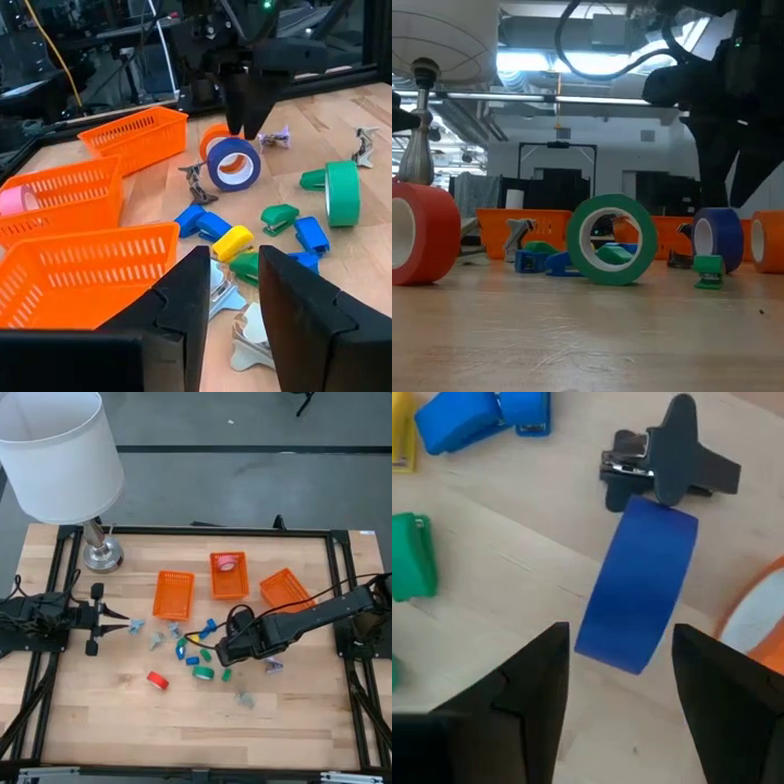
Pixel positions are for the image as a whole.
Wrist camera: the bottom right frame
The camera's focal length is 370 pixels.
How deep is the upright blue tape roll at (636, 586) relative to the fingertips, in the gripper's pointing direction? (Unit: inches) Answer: Estimated 0.3 inches.
